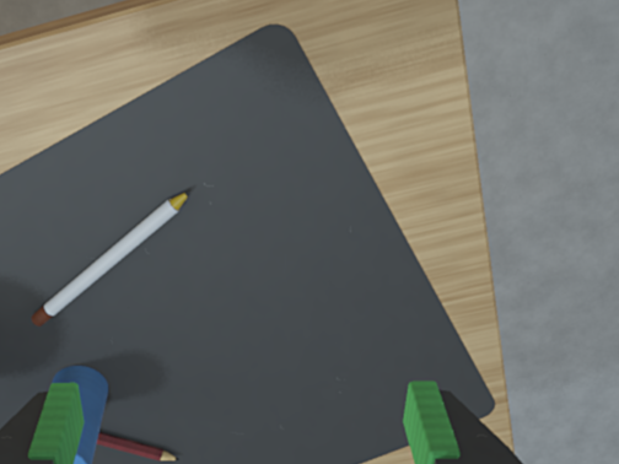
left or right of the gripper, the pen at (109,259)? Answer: Left.
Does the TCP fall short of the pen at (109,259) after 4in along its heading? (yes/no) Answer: Yes.
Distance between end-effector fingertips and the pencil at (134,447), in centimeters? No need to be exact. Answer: Approx. 40cm.
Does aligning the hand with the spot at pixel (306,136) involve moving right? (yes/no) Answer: Yes.
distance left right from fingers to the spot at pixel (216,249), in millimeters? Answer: 14mm left.
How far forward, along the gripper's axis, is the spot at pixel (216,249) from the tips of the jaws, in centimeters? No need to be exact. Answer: Approx. 26cm.
